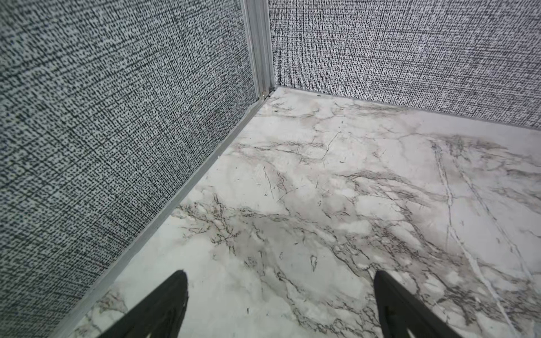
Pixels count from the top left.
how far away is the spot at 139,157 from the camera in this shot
It's roughly 0.281 metres from the lens.
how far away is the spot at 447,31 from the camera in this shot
It's roughly 0.314 metres from the lens.
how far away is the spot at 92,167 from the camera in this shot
It's roughly 0.239 metres from the lens.
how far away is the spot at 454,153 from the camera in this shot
It's roughly 0.299 metres from the lens.
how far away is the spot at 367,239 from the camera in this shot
It's roughly 0.227 metres from the lens.
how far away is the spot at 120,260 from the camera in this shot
It's roughly 0.253 metres from the lens.
